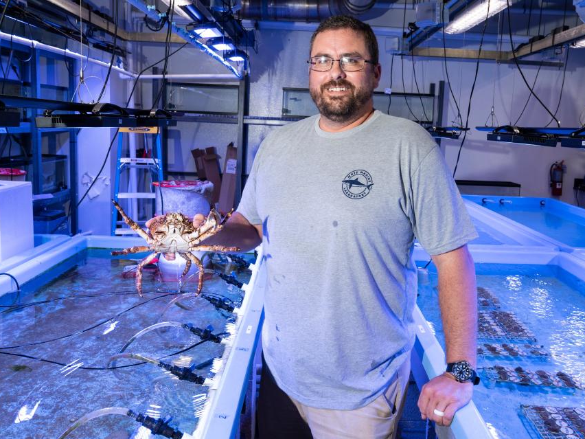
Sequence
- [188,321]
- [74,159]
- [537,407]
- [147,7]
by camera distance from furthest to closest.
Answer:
[74,159]
[147,7]
[188,321]
[537,407]

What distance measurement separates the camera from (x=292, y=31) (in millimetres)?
8094

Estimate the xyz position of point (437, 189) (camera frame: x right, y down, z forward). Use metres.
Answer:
(0.37, -0.08, 1.35)

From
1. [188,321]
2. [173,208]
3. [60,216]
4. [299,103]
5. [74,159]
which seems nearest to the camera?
[188,321]

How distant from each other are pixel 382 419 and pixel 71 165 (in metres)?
6.03

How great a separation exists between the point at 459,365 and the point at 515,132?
9.38ft

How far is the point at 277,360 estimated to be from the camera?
1.55 meters

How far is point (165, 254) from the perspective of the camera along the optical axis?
186cm

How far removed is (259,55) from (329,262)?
7202 millimetres

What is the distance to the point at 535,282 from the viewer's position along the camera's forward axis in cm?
345

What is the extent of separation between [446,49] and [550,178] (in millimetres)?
2738

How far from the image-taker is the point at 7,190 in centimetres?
296

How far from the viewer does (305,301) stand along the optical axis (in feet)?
4.78

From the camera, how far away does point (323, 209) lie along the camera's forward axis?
1.44 meters

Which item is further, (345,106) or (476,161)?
(476,161)

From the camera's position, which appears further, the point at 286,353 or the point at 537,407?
the point at 537,407

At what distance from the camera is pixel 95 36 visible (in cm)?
624

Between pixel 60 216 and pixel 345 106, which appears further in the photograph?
pixel 60 216

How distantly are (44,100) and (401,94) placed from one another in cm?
679

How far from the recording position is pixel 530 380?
2194mm

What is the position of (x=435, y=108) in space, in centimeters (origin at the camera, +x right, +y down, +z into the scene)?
(224, -174, 820)

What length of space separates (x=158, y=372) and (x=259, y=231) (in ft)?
2.45

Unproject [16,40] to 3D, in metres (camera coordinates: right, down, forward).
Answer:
(-2.48, -1.60, 4.66)
